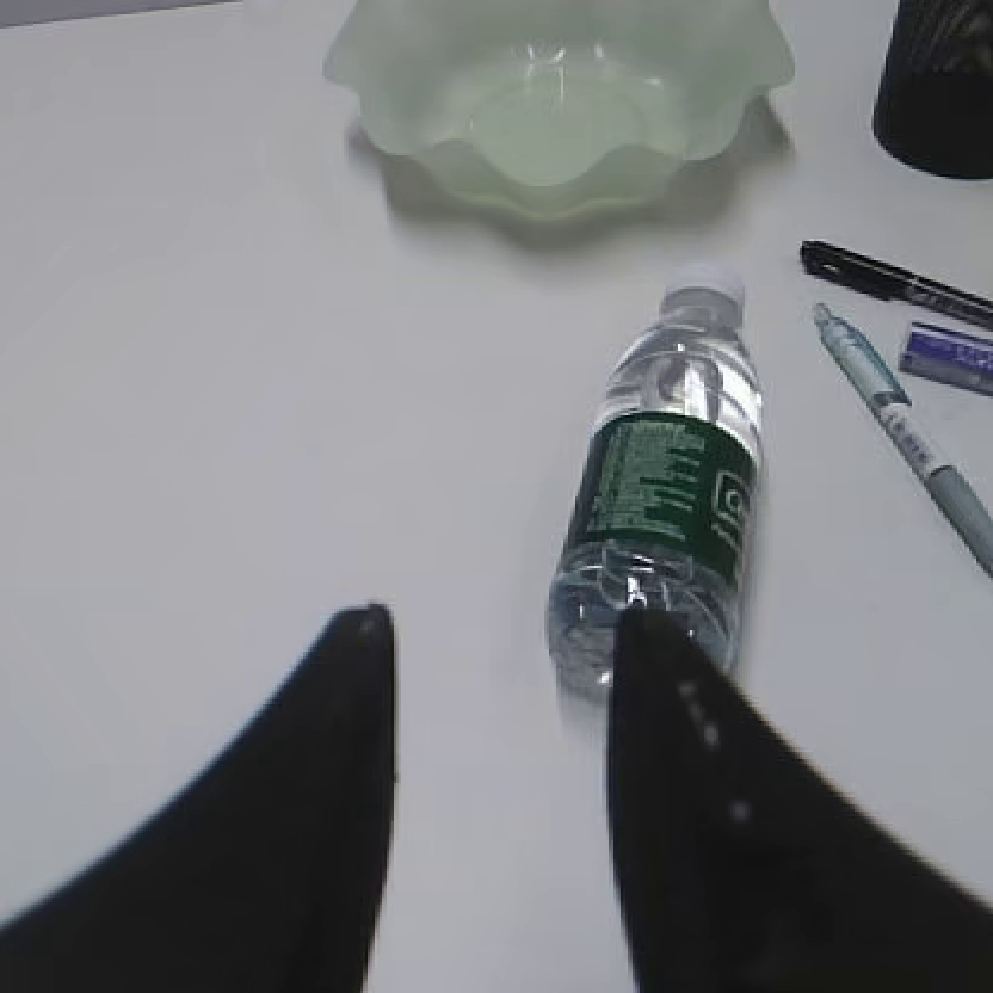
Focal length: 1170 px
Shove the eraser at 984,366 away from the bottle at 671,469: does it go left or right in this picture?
right

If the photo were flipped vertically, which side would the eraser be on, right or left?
right

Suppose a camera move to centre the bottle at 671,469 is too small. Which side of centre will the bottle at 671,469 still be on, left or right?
right

